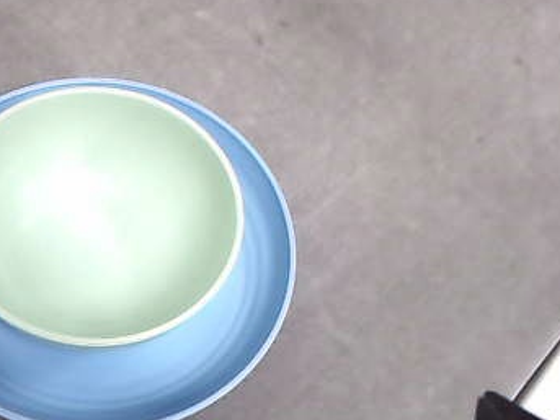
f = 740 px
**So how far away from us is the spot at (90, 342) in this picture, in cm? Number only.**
33.5

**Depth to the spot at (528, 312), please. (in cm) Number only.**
43.3

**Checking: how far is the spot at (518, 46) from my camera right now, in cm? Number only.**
54.5

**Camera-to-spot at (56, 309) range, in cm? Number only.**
35.6

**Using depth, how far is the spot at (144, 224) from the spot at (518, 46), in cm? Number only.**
30.6

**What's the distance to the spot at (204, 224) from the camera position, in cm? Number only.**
38.4

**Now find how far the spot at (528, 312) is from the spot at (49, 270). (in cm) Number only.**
26.6

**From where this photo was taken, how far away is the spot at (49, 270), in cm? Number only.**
36.8

